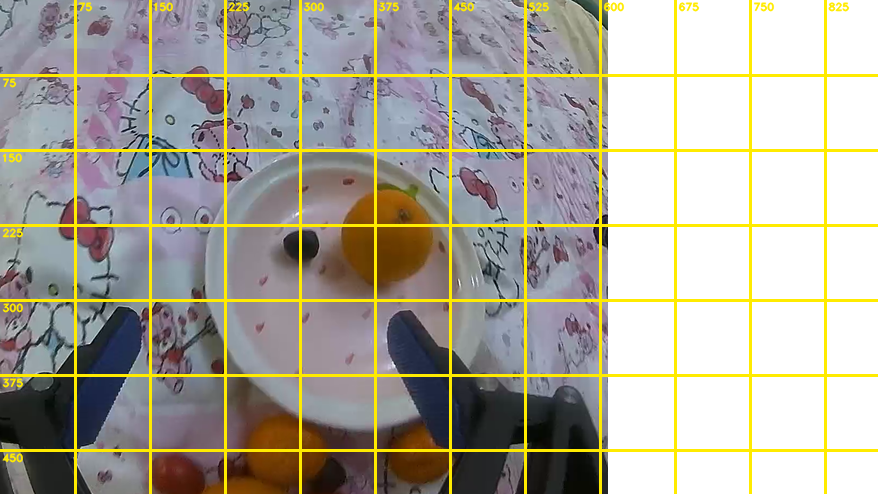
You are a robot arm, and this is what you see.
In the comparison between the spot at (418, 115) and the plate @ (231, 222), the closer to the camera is the plate @ (231, 222).
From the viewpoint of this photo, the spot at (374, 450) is 18.6 cm away.
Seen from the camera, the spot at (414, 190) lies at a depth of 25.9 cm.
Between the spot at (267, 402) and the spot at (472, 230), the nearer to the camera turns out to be the spot at (267, 402).
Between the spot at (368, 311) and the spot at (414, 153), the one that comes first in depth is the spot at (368, 311).
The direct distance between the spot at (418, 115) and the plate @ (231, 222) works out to 22.4 cm.
